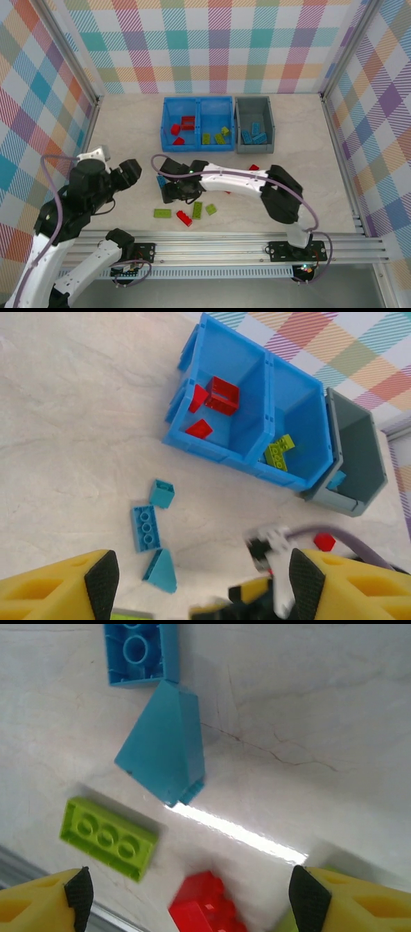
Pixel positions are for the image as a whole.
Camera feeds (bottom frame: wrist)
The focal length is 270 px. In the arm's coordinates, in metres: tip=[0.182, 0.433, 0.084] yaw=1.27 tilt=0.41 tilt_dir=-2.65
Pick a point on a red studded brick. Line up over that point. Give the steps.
Red studded brick: at (206, 913)
Where the gripper would land: (224, 818)
Error right in the picture ≈ -0.004 m
Error up in the picture ≈ -0.044 m
Picture right, in the arm's axes = (cos(yaw), sin(yaw)) = (cos(1.27), sin(1.27)) = (0.296, 0.955)
Picture up, in the arm's axes = (-sin(yaw), cos(yaw)) = (-0.955, 0.296)
Move = error right × picture right + error up × picture up = -0.004 × (0.296, 0.955) + (-0.044) × (-0.955, 0.296) = (0.041, -0.017) m
Goal = tip + move = (0.182, 0.433) + (0.041, -0.017) = (0.223, 0.416) m
Length of the move = √(0.041² + (-0.017)²) = 0.044 m
Lined up before moving (within 0.02 m)? 0.044 ≥ 0.02, so no
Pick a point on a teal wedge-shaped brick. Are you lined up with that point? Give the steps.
Teal wedge-shaped brick: at (165, 751)
Where the gripper would land: (224, 818)
Error right in the picture ≈ -0.022 m
Error up in the picture ≈ 0.041 m
Picture right, in the arm's axes = (cos(yaw), sin(yaw)) = (cos(1.27), sin(1.27)) = (0.296, 0.955)
Picture up, in the arm's axes = (-sin(yaw), cos(yaw)) = (-0.955, 0.296)
Move = error right × picture right + error up × picture up = -0.022 × (0.296, 0.955) + 0.041 × (-0.955, 0.296) = (-0.046, -0.009) m
Goal = tip + move = (0.182, 0.433) + (-0.046, -0.009) = (0.136, 0.424) m
Length of the move = √((-0.046)² + (-0.009)²) = 0.047 m
Lined up (within 0.02 m)? 0.047 ≥ 0.02, so no
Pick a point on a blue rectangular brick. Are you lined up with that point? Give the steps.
Blue rectangular brick: at (138, 648)
Where the gripper would land: (224, 818)
Error right in the picture ≈ -0.041 m
Error up in the picture ≈ 0.092 m
Picture right, in the arm's axes = (cos(yaw), sin(yaw)) = (cos(1.27), sin(1.27)) = (0.296, 0.955)
Picture up, in the arm's axes = (-sin(yaw), cos(yaw)) = (-0.955, 0.296)
Move = error right × picture right + error up × picture up = -0.041 × (0.296, 0.955) + 0.092 × (-0.955, 0.296) = (-0.100, -0.012) m
Goal = tip + move = (0.182, 0.433) + (-0.100, -0.012) = (0.082, 0.421) m
Length of the move = √((-0.100)² + (-0.012)²) = 0.101 m
Lined up (within 0.02 m)? 0.101 ≥ 0.02, so no
